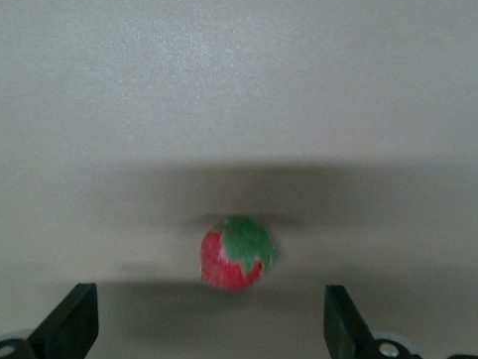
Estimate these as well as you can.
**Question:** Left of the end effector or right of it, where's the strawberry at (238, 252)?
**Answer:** right

